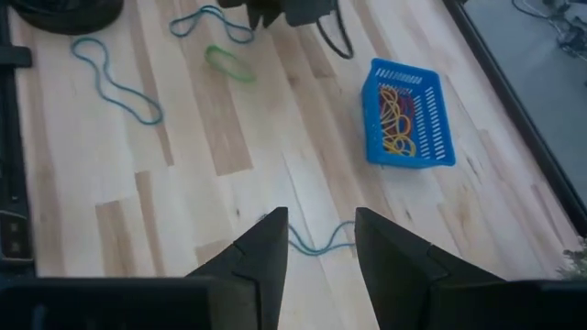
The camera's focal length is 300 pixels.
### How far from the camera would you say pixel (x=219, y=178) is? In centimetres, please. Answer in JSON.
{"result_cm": 36.0}

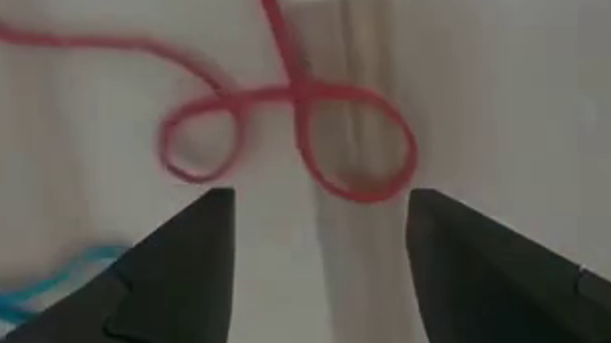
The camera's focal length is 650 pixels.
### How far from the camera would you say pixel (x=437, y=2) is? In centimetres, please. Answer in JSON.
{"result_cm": 13.1}

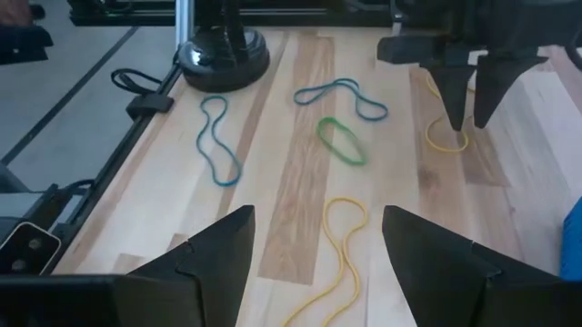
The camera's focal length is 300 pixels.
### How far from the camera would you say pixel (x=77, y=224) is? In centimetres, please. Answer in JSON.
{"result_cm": 28.8}

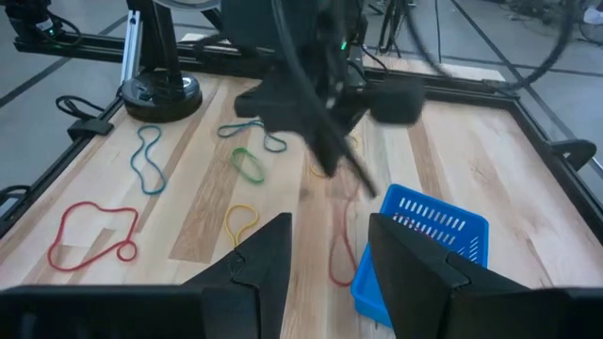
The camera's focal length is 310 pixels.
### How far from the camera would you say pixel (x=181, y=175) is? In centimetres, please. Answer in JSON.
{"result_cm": 42.1}

